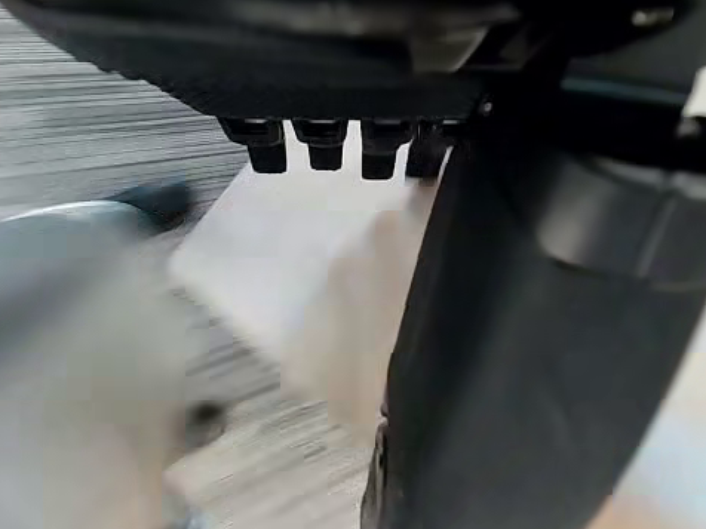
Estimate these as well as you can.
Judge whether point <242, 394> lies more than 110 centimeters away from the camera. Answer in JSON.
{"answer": false}
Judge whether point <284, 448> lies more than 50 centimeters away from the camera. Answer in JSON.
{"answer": true}
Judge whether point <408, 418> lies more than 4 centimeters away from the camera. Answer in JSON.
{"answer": true}
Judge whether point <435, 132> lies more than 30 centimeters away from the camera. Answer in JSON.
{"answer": false}
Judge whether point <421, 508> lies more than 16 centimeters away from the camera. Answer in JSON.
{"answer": false}
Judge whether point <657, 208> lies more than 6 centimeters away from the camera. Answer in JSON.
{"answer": false}
